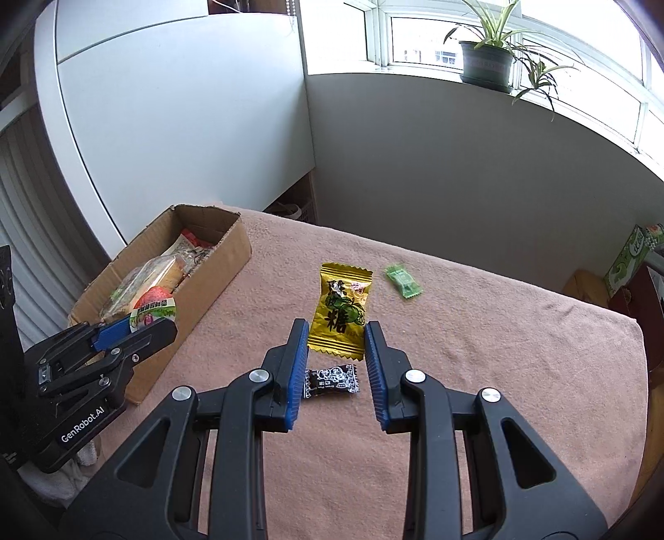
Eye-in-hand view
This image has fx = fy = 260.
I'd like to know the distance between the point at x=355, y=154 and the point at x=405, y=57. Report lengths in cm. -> About 88.3 centimeters apart.
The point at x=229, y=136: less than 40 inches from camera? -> yep
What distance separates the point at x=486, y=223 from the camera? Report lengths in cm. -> About 66.2 centimeters from the camera.
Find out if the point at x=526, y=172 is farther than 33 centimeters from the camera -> yep
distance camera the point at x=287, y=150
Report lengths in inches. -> It's about 26.6 inches away.
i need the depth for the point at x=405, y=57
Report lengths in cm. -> The camera is 100.6 centimeters from the point at x=405, y=57.
